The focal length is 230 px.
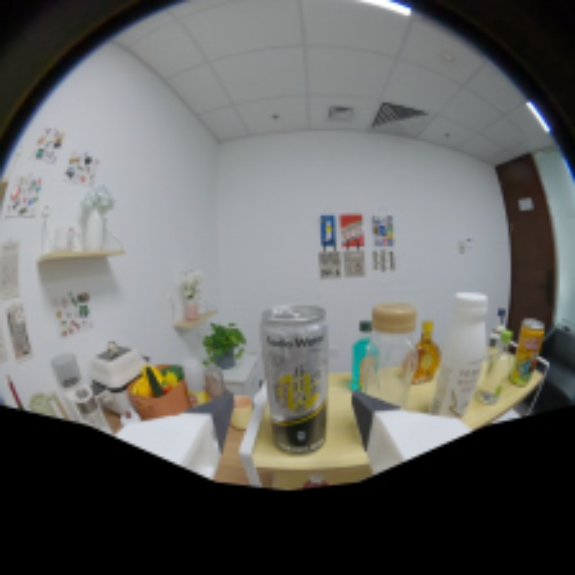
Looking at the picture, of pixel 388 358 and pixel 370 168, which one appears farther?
pixel 370 168

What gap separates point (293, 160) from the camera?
6.108ft

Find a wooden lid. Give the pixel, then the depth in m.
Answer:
(394,317), 0.157 m

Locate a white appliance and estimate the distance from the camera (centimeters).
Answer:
[114, 365], 53.3 centimeters

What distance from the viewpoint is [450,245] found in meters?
1.808

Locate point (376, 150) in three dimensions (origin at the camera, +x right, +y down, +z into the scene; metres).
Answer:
(0.871, -1.372, 1.771)

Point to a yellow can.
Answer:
[527, 352]

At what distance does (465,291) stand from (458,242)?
0.532 m

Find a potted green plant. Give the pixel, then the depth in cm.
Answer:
(224, 345), 132.9 cm

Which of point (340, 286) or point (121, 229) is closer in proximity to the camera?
point (121, 229)

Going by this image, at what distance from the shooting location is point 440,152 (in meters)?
1.685

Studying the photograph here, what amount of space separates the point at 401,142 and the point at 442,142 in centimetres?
58.6

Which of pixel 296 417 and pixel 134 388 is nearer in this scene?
pixel 296 417

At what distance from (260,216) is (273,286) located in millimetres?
644

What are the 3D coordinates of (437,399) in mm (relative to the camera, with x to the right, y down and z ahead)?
(162, 119, 179)

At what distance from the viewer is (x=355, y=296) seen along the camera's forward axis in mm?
1960

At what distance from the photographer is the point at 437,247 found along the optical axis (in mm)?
1828

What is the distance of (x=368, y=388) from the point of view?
0.177 m

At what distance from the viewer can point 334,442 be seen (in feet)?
0.622

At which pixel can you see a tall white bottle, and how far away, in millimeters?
(465, 347), 154 millimeters

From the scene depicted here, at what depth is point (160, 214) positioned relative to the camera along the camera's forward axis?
111.5 cm

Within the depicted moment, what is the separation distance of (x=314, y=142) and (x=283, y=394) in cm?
225.1

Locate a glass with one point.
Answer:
(68, 373)
